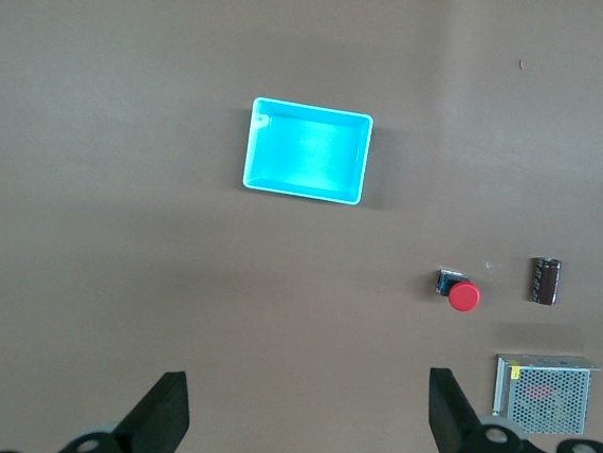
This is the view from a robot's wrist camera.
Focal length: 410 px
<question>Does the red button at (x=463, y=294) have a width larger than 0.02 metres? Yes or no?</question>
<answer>yes</answer>
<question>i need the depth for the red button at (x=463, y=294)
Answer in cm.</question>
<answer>Around 50.9 centimetres.</answer>
